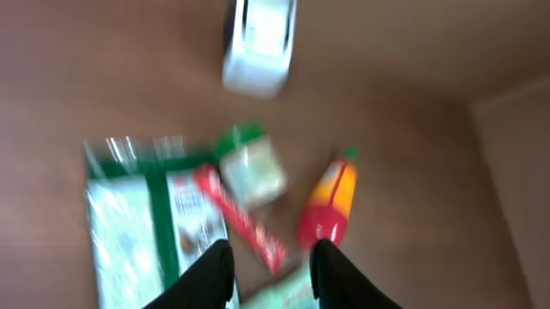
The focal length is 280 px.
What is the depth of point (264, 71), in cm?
38.5
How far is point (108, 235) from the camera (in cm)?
26.0
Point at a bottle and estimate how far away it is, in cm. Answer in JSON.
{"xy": [325, 215], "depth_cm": 34.3}
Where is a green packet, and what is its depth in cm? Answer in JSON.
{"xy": [157, 223], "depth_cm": 28.1}
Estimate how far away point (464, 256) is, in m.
0.557
